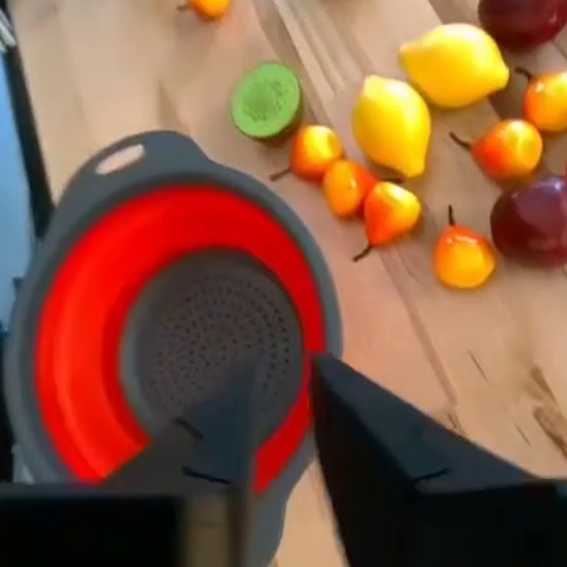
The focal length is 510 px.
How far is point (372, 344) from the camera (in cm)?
30.3
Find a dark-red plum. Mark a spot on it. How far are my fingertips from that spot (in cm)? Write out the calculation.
Where the fingertips would meet: at (292, 371), depth ≈ 10.9 cm
Dark-red plum: at (544, 219), depth ≈ 24.2 cm
Forward = object depth - fingertip depth = 24.2 - 10.9 = 13.3 cm
Right of the fingertips ≈ 13.3 cm
Down from the fingertips ≈ -4.9 cm
Straight-line distance = sqrt(forward^2 + right^2 + down^2) = sqrt(13.3^2 + 13.3^2 + (-4.9)^2) = 19.4 cm
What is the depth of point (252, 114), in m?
0.328
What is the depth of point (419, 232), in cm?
30.4
